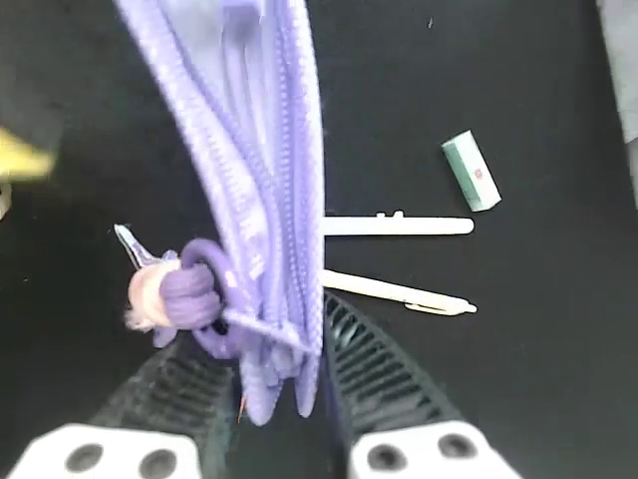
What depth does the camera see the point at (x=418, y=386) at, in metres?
The estimated depth of the point at (x=418, y=386) from the camera is 0.088 metres.
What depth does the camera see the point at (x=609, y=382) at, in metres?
The estimated depth of the point at (x=609, y=382) from the camera is 0.409 metres.
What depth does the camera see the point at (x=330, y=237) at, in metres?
The estimated depth of the point at (x=330, y=237) from the camera is 0.321 metres.
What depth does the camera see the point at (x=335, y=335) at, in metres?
The estimated depth of the point at (x=335, y=335) from the camera is 0.107 metres.
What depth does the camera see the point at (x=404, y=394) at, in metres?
The estimated depth of the point at (x=404, y=394) from the camera is 0.087 metres.
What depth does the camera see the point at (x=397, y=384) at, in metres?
The estimated depth of the point at (x=397, y=384) from the camera is 0.089 metres.
